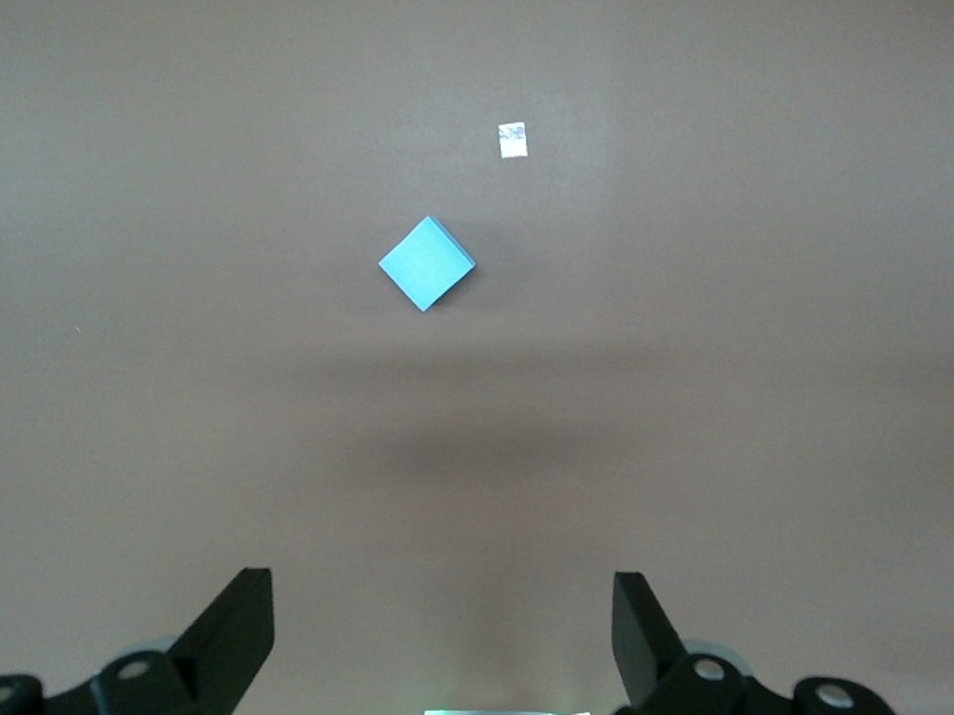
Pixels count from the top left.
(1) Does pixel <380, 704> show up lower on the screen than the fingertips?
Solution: Yes
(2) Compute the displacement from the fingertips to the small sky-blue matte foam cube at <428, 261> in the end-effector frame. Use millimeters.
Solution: Left 37 millimeters, up 122 millimeters, forward 360 millimeters
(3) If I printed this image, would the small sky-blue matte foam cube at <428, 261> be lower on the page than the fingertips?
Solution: No
